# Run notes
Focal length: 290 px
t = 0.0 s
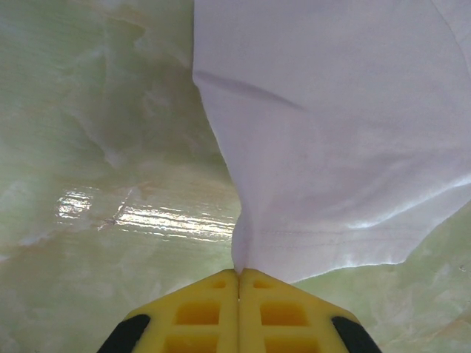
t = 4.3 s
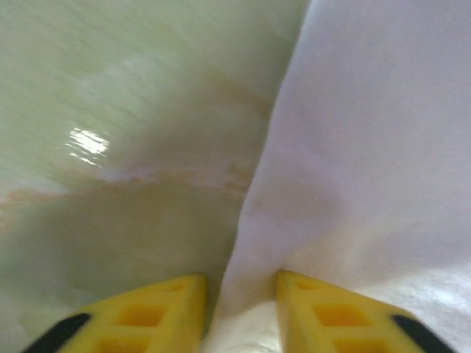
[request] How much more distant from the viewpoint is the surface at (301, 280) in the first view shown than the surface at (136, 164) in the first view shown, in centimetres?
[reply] By about 4.3 centimetres.
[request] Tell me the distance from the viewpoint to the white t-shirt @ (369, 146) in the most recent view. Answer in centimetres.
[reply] 7.7 centimetres.
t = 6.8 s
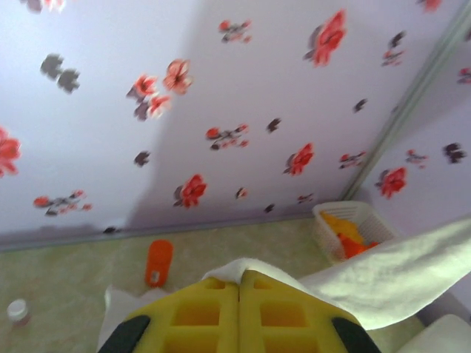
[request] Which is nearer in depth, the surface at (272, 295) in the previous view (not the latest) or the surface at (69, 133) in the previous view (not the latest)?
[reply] The surface at (69, 133) in the previous view (not the latest), it seems.
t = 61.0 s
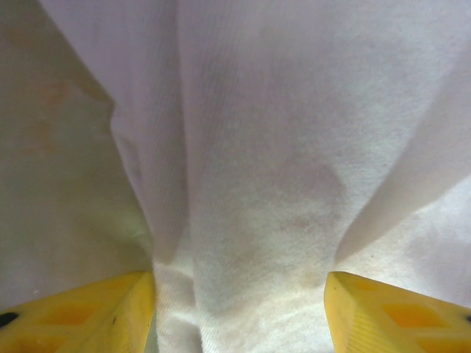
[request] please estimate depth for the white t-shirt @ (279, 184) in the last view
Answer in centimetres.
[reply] It's roughly 9.1 centimetres from the lens.
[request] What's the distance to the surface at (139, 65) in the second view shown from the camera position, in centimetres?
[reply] Somewhere near 6.4 centimetres.
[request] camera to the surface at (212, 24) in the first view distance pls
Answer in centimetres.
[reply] Looks like 13.0 centimetres.
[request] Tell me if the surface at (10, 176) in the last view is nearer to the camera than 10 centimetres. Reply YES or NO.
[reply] YES.
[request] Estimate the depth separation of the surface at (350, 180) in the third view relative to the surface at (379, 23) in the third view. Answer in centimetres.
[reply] The gap is 37.2 centimetres.
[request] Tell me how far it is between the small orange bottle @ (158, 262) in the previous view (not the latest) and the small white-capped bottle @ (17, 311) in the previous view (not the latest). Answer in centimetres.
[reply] Estimated: 25.0 centimetres.
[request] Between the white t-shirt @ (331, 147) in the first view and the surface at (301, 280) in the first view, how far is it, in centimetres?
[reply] They're about 8.5 centimetres apart.
